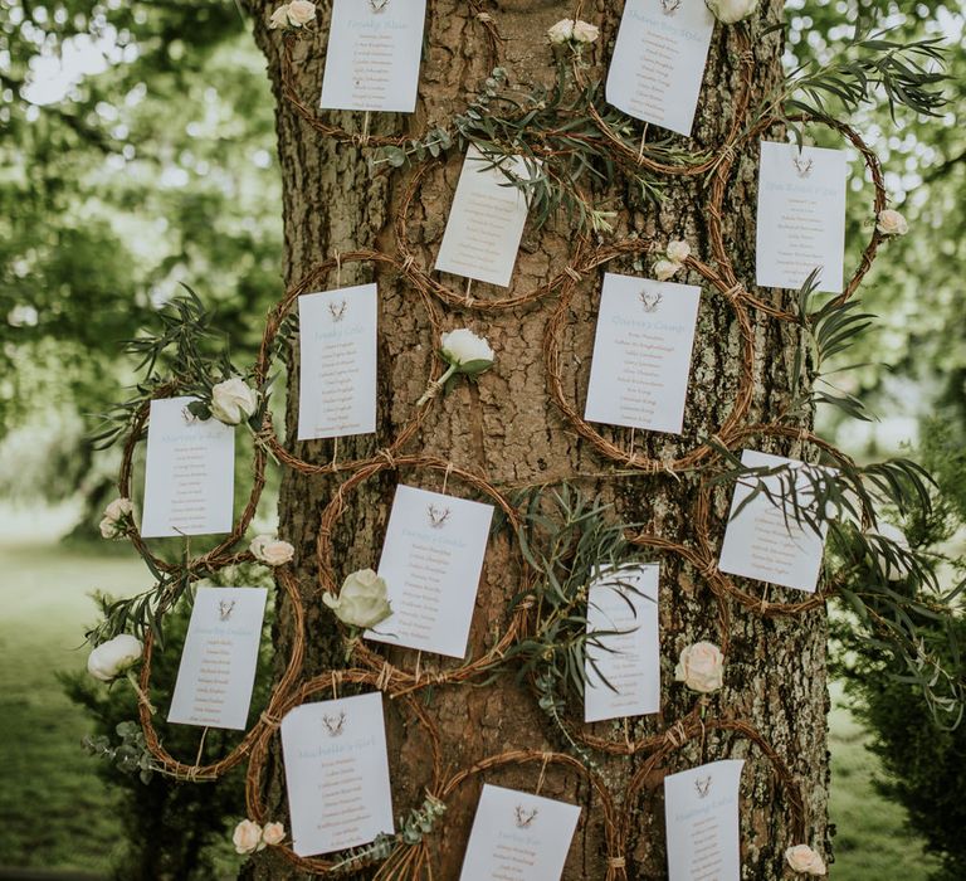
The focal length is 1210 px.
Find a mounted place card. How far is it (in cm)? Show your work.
Location: (432, 570)
Endpoints: (424, 651), (440, 495)
Apparent size = √((440 - 424)² + (651 - 495)²) = 157 px
Physical size ≈ 15.2 cm
Distance = focal length · physical size / apparent size = 1210 · 15.2 / 157 = 117.1 cm
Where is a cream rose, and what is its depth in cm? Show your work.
Location: (361, 599)
Endpoints: (328, 607), (386, 593)
Apparent size = √((386 - 328)² + (607 - 593)²) = 60 px
Physical size ≈ 5.4 cm
Distance = focal length · physical size / apparent size = 1210 · 5.4 / 60 = 108.9 cm
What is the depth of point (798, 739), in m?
1.261
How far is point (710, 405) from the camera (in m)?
1.218
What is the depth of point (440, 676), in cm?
114.6
